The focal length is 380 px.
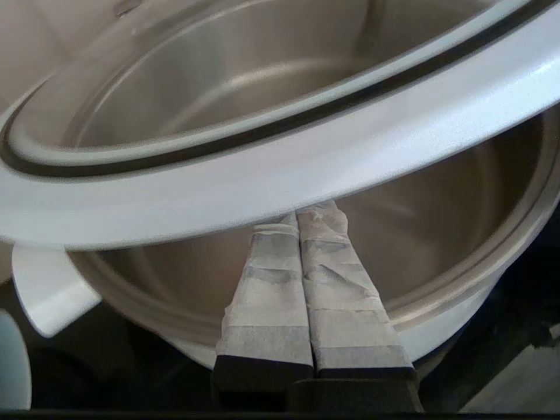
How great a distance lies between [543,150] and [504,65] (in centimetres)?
10.9

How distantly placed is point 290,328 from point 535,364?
0.255 m

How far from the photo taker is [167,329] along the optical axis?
0.168m

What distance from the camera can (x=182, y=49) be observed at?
336 millimetres

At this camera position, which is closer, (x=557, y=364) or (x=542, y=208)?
(x=542, y=208)

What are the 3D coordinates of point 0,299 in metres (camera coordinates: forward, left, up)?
(0.314, 0.242, -0.078)

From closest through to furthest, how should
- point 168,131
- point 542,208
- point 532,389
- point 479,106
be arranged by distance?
point 479,106 → point 542,208 → point 532,389 → point 168,131

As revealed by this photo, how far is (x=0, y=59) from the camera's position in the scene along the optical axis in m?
0.321

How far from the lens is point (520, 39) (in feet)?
0.376

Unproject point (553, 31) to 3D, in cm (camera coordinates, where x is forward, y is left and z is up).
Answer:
(11.3, -7.9, 5.1)

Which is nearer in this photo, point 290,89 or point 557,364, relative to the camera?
point 557,364

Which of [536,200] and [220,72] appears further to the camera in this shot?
[220,72]

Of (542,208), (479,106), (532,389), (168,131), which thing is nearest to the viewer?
(479,106)

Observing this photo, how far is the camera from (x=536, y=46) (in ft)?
0.366

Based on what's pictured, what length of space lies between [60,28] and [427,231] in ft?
1.200

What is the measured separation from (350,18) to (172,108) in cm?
17.7

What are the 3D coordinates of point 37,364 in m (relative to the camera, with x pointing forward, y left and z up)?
(0.281, 0.188, -0.120)

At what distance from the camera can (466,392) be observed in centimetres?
24.8

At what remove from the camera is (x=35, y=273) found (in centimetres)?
21.9

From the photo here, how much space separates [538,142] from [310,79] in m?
0.215

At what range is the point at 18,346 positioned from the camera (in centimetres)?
22.8

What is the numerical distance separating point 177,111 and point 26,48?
144 millimetres

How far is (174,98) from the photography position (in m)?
0.348
